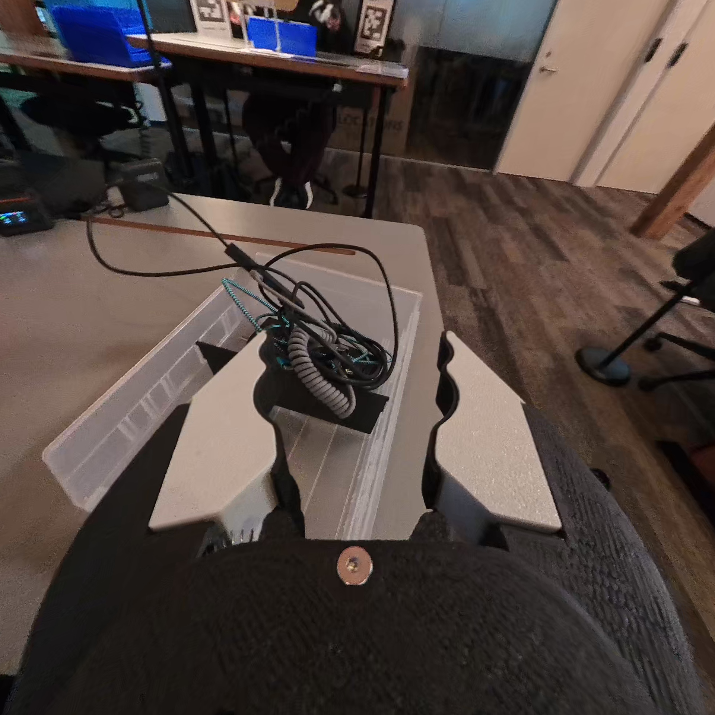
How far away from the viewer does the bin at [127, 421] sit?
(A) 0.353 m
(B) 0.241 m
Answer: B
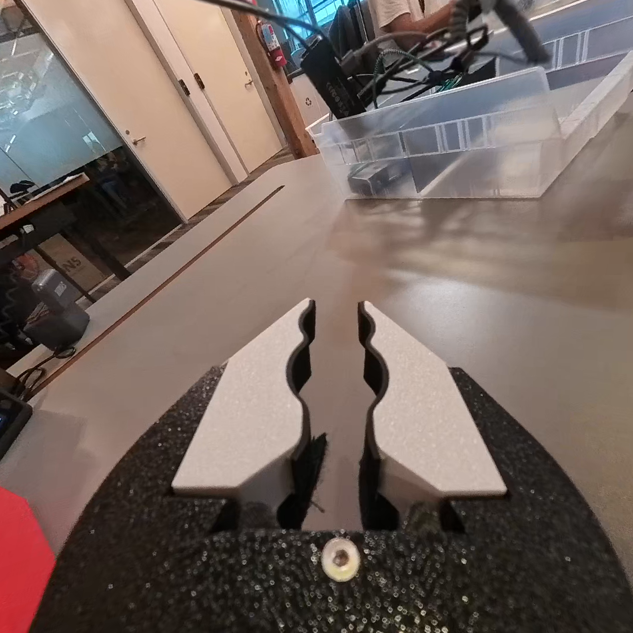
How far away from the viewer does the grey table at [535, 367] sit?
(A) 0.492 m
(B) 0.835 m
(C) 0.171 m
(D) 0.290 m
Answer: C
